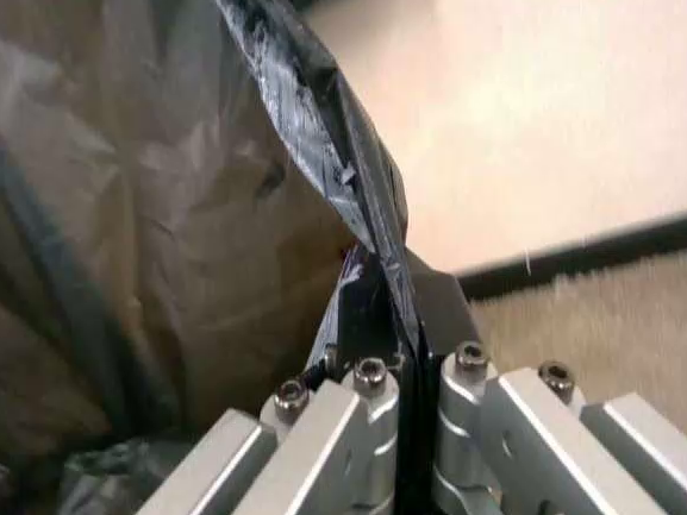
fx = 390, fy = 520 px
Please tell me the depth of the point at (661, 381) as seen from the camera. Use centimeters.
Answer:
It's roughly 44.8 centimeters from the lens.
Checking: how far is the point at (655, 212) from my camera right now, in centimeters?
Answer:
It's roughly 49.4 centimeters from the lens.
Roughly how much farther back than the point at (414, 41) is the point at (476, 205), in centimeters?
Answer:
About 10.5 centimeters further away.
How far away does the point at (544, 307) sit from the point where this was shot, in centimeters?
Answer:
About 55.1 centimeters.
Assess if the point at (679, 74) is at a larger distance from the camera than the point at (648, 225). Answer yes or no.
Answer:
No
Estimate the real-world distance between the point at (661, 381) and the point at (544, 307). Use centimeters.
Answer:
14.7 centimeters or so.
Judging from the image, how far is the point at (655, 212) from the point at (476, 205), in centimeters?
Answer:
About 23.1 centimeters.
